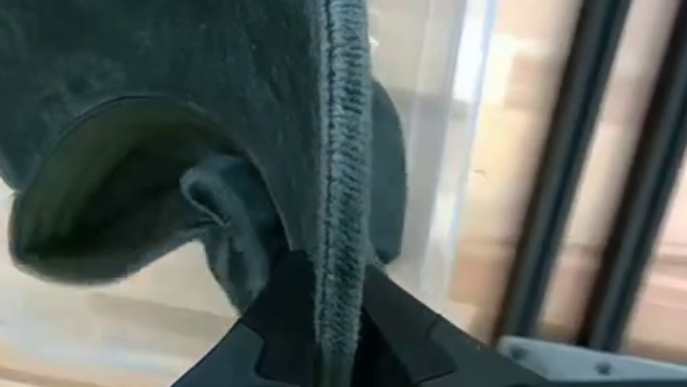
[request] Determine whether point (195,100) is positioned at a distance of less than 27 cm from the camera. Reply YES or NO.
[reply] YES.
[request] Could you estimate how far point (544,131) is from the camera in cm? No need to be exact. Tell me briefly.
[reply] Point (544,131) lies at roughly 34 cm from the camera.
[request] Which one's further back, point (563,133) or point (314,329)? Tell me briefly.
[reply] Given point (563,133) and point (314,329), the farther one from the lens is point (563,133).
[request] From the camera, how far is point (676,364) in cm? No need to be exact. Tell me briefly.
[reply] Point (676,364) sits 37 cm from the camera.
